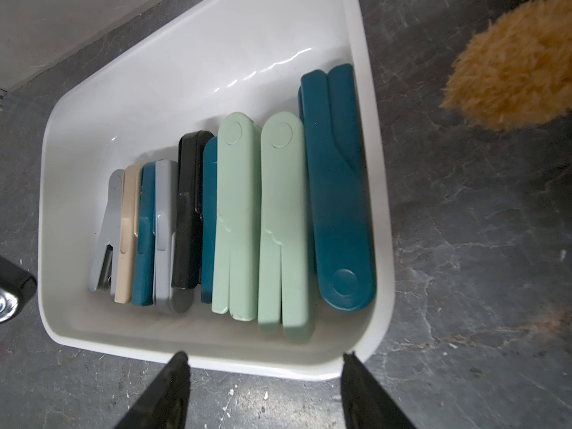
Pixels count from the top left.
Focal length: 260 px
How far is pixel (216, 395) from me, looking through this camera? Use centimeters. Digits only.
24.3

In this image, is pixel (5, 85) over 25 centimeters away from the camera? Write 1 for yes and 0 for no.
1

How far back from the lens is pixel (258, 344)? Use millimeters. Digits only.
173

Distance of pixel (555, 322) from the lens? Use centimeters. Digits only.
16.1

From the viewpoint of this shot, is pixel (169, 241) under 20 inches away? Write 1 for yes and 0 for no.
1

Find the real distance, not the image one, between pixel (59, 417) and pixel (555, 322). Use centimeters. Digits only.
54.9

